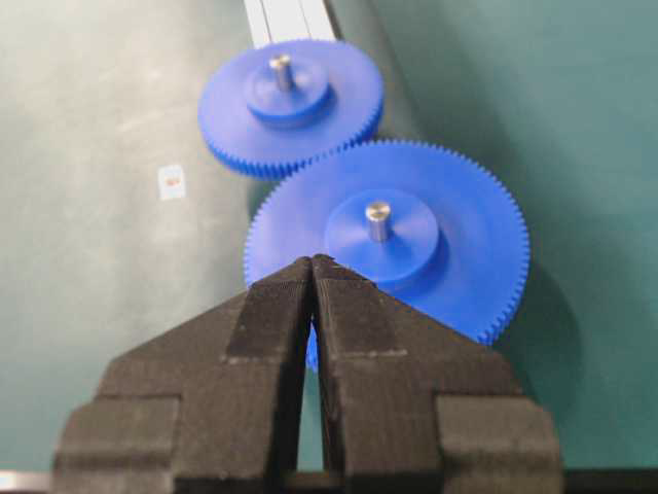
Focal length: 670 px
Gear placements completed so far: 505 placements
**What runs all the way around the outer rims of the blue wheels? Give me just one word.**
Teeth

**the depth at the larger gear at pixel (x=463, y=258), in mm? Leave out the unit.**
331

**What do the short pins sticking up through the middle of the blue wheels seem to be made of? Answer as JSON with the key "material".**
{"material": "metal"}

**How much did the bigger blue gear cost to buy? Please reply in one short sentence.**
The photo can't tell me what the gear cost.

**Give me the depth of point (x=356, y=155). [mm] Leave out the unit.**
375

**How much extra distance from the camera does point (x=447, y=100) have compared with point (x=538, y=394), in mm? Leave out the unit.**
123

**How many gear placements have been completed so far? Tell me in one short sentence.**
So far, 505 placements have been completed.

